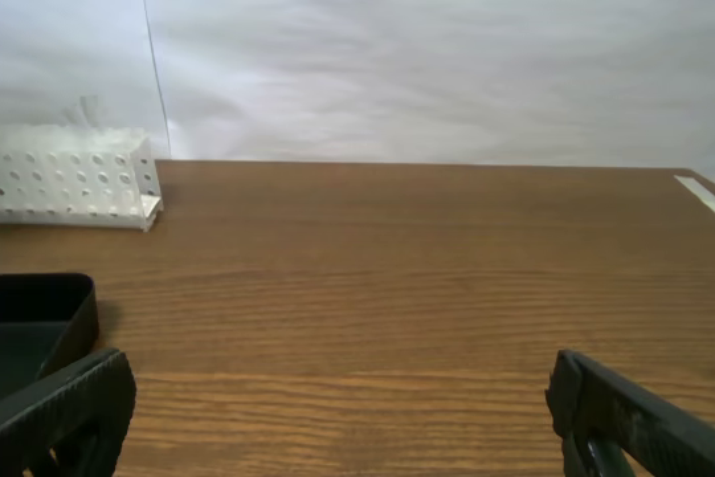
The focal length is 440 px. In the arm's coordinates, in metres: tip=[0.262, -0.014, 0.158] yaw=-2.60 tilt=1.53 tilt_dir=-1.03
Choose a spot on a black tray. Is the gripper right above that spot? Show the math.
Black tray: at (7, 325)
Where the gripper would land: below the image
Error right in the image: about -0.261 m
Error up in the image: about 0.181 m
Image right, in the arm's axes = (cos(yaw), sin(yaw)) = (cos(-2.60), sin(-2.60)) = (-0.857, -0.516)
Image up, in the arm's axes = (-sin(yaw), cos(yaw)) = (0.516, -0.857)
Move = error right * image right + error up * image up = -0.261 * (-0.857, -0.516) + 0.181 * (0.516, -0.857) = (0.317, -0.020) m
Target = tip + move = (0.262, -0.014) + (0.317, -0.020) = (0.579, -0.034) m
Length of the move = sqrt(0.317^2 + (-0.020)^2) = 0.318 m
Lined up (within 0.02 m)? 0.318 >= 0.02, so no
